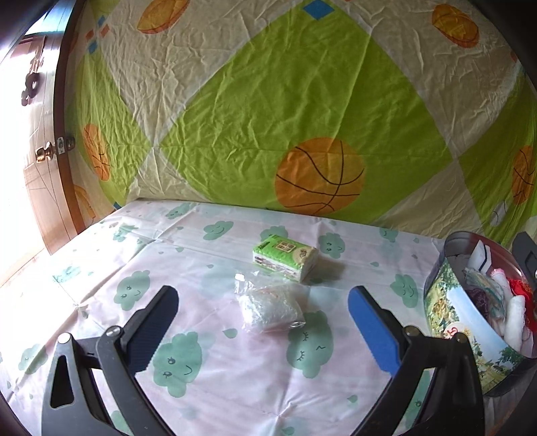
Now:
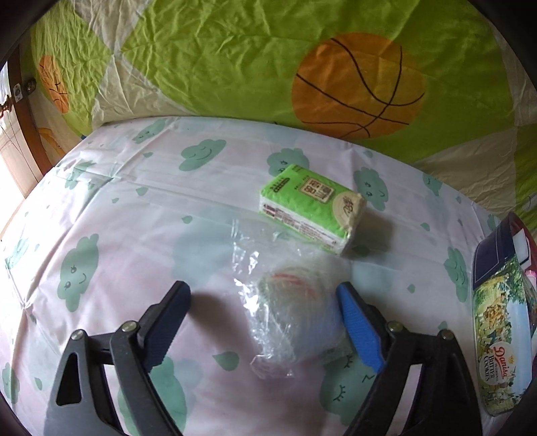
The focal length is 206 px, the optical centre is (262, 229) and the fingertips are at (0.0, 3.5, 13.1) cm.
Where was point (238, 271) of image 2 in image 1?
[239, 290]
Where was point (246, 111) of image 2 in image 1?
[247, 201]
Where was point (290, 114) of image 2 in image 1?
[276, 202]
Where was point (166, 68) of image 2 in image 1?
[192, 167]
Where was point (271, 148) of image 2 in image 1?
[263, 226]
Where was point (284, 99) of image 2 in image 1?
[270, 192]
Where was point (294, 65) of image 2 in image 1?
[274, 169]
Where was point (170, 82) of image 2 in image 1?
[195, 177]
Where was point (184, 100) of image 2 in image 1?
[204, 191]
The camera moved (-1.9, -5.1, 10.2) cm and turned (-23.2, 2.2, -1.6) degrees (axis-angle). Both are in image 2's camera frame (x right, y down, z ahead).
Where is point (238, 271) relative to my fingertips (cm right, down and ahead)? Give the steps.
Match in image 1: (239, 290)
Lens distortion: small
With the camera's turn undone = (239, 290) rotated by (23.2, -2.2, 1.6) degrees = (231, 204)
Disparity in y = 204 - 271 = -67 px
Pixels from centre = 204 - 229 = -25 px
Depth = (focal length × move down - pixels from centre × move ahead) / disparity = (206 × (-5.1) - (-25) × 10.2) / (-67) = (-1050.6 - (-255)) / (-67) = -795.6 / (-67) = 11.9 cm
Right of the camera = (x - centre x) × depth / focal length = (238 - 262) × 11.9 / 206 = -1.4 cm
Down from the camera = (y - centre y) × depth / focal length = (271 - 229) × 11.9 / 206 = 2.4 cm
Offset = (right, down, depth) - fingertips = (-1.4, 2.4, 11.9) - (0.0, 3.5, 13.1) = (-1.4, -1.1, -1.2) cm
Between the fingers? maybe
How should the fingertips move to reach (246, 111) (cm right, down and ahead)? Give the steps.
Match in image 1: (247, 201)
Lens distortion: too large to triangulate
Depth ≈ 22.7 cm
Right of the camera ≈ -2.0 cm
Down from the camera ≈ -14.8 cm
Offset = (right, down, depth) - fingertips = (-2.0, -14.8, 22.7) - (0.0, 3.5, 13.1) = (-2.0, -18.3, 9.6) cm
Between the fingers? no
